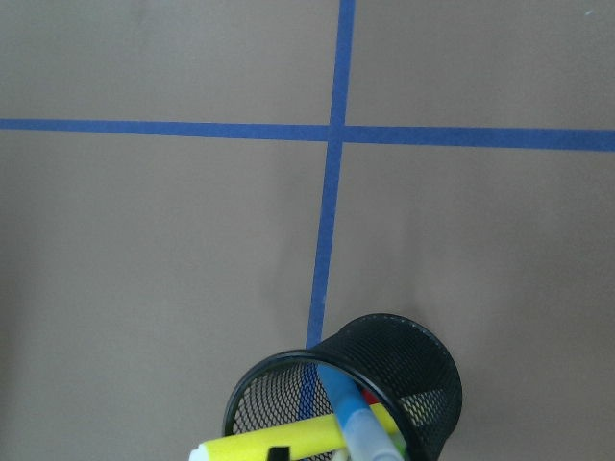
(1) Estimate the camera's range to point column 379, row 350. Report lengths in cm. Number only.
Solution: 21.1
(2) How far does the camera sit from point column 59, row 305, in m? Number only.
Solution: 0.399
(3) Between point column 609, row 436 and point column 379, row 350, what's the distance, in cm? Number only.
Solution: 11.7
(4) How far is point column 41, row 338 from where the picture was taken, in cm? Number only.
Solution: 41.2
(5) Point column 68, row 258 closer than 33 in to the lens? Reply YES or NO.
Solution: YES
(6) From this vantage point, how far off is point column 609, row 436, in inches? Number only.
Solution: 8.2
